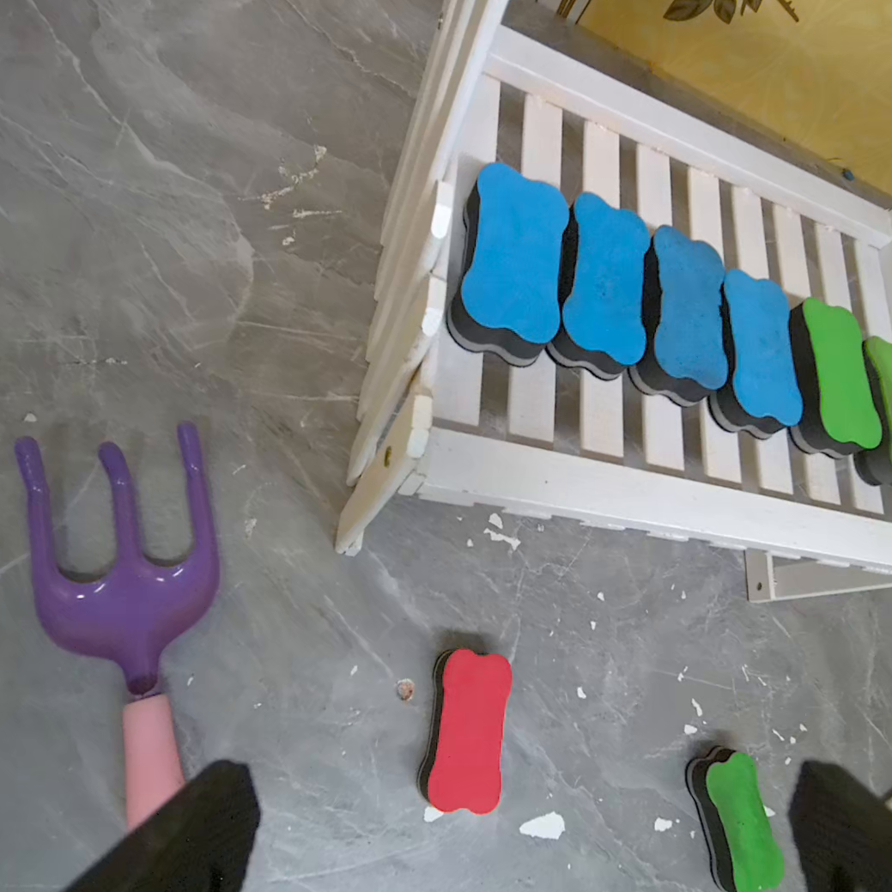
What left-right shift would put the TCP in line with the red eraser near <469, 731>?

Left: 23 mm.

Does the purple garden fork near <124, 556> lie left or right of the jaws?

Left.

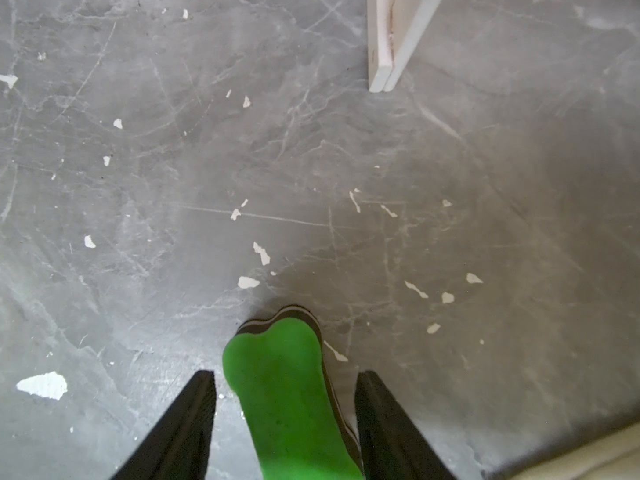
What left-right shift would put the TCP in line with the green eraser near <287, 408>?

Right: 2 mm.

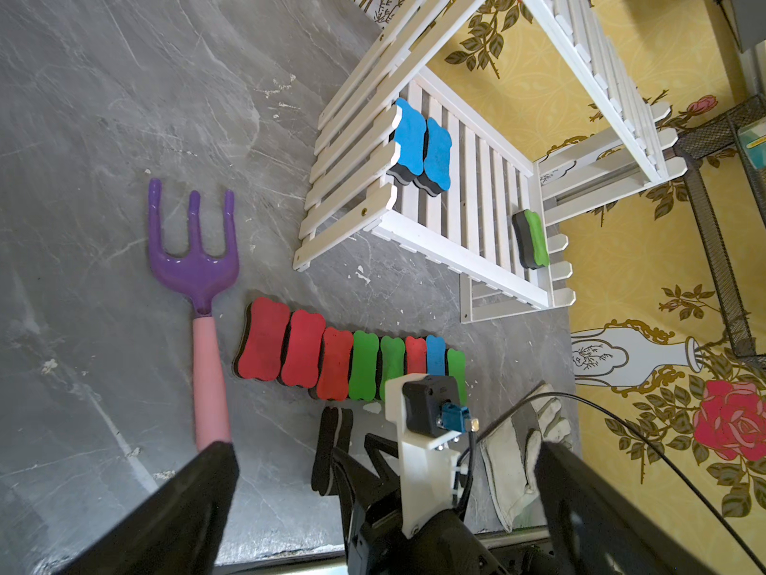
What left-right shift would put the TCP in line with the purple garden fork near <191, 259>?

Left: 172 mm.

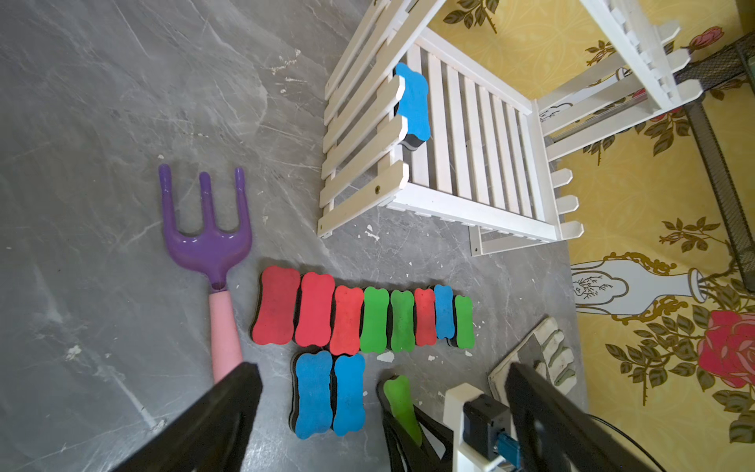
What left-right shift would put the TCP in line with the fork near <204, 236>?

Left: 168 mm.

